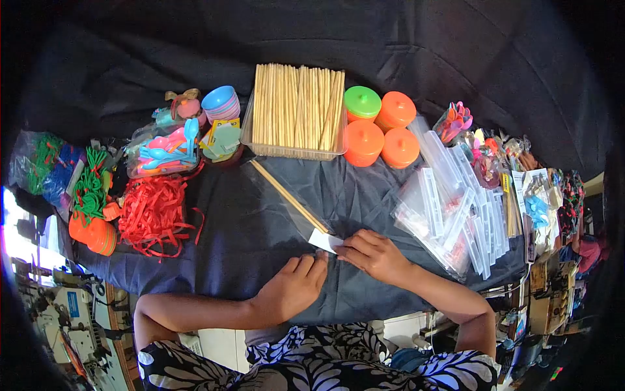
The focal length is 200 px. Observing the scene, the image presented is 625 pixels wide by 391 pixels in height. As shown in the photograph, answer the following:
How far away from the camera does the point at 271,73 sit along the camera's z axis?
0.351 m

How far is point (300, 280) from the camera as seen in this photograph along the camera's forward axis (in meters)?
0.267

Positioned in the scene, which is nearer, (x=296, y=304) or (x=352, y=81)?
(x=296, y=304)

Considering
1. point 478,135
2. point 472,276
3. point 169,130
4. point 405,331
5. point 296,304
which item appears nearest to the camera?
point 296,304

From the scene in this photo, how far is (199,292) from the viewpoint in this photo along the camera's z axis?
28.7 cm

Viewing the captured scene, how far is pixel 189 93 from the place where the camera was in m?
0.319

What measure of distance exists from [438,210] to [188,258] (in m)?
0.510

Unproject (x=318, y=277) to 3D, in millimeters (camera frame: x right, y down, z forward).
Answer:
(10, 119, 283)

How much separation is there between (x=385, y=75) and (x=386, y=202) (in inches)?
11.02

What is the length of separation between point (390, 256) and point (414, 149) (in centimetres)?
22.6

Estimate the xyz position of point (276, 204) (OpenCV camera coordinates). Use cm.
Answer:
(-6.4, 1.3, 36.4)

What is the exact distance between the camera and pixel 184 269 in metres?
0.301

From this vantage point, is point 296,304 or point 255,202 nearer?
point 296,304

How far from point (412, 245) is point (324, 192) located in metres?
0.208

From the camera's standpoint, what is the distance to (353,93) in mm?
369

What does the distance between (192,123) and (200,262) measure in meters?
0.279

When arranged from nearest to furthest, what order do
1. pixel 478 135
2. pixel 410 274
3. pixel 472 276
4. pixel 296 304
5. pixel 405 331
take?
pixel 296 304
pixel 410 274
pixel 472 276
pixel 478 135
pixel 405 331

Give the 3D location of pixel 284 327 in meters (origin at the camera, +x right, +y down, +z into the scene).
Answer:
(-0.066, 0.314, 0.410)

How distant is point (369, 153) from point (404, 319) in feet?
3.466

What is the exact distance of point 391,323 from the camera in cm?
90.6

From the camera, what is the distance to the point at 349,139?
14.42 inches

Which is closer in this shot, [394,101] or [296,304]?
[296,304]

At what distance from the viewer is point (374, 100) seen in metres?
0.370
